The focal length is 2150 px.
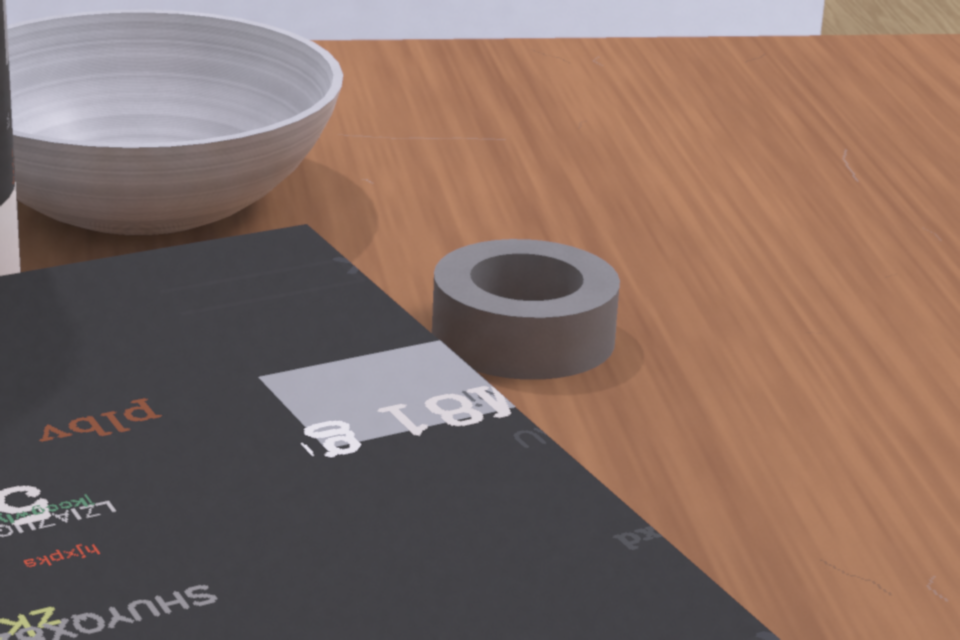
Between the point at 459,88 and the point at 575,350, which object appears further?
the point at 459,88

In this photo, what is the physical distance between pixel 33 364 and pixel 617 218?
23.9 centimetres

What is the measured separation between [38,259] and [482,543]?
0.245 m

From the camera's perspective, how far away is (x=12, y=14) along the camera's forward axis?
287.0 centimetres

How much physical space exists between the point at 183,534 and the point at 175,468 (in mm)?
28

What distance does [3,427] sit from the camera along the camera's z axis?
1.597 feet

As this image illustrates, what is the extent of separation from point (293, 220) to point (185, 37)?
0.089m

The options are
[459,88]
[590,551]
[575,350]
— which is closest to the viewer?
[590,551]

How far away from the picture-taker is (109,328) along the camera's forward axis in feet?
1.753

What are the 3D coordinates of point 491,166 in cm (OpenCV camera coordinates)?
(0.4, -5.2, 73.0)

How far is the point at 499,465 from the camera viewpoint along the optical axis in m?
0.481

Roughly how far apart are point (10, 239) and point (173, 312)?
0.237 feet

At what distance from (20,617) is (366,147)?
1.136 ft

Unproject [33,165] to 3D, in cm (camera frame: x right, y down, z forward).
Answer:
(-13.0, -4.5, 62.6)

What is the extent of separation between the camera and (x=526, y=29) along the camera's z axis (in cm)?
291.1

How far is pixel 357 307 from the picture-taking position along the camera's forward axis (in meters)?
0.551

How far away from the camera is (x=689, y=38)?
0.864 metres

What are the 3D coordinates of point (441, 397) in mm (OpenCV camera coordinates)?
(-9, 18, 509)

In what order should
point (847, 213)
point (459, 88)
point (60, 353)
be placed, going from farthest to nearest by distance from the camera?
point (459, 88), point (847, 213), point (60, 353)

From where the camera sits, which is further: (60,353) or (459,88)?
(459,88)

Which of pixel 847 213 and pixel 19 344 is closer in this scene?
pixel 19 344

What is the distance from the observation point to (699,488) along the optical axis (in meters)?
0.541

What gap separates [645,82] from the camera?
814 mm
